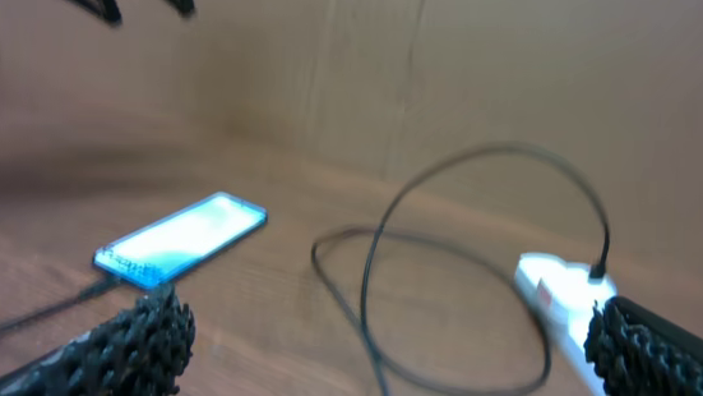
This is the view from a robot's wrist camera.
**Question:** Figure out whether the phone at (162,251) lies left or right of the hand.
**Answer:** left

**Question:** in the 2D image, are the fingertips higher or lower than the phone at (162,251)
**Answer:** lower

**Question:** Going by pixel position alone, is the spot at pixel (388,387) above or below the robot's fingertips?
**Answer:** below

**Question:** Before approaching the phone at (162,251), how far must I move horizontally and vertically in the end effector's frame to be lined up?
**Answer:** left: 227 mm / down: 165 mm

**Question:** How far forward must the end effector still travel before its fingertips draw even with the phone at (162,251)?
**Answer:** 246 mm

